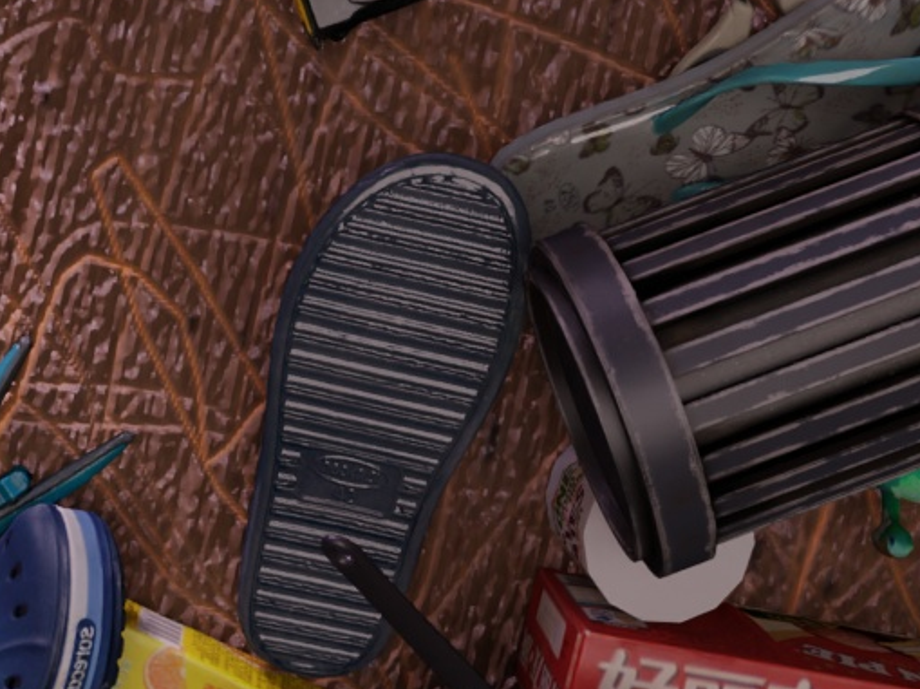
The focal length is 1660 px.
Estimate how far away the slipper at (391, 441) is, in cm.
75.2
